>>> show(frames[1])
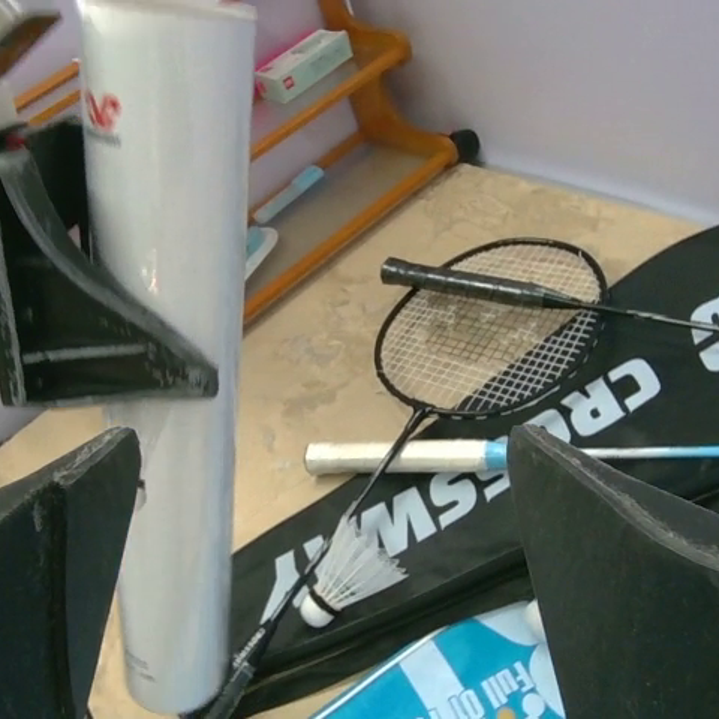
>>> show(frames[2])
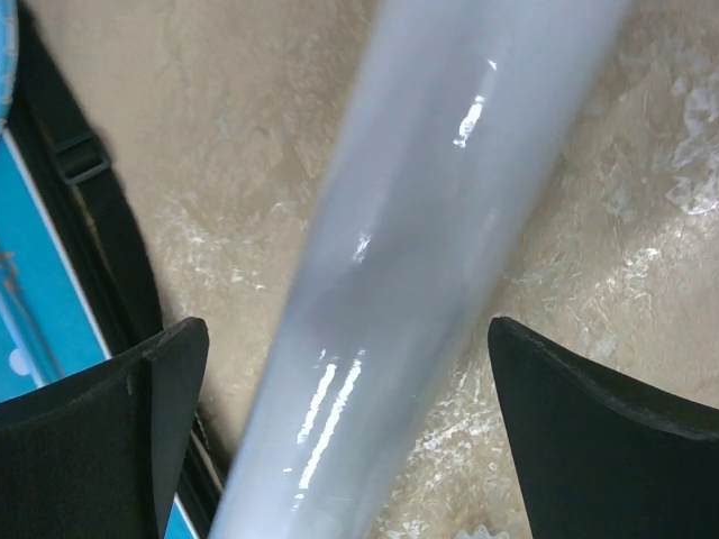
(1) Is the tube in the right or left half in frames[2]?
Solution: right
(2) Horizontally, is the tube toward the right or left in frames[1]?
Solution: left
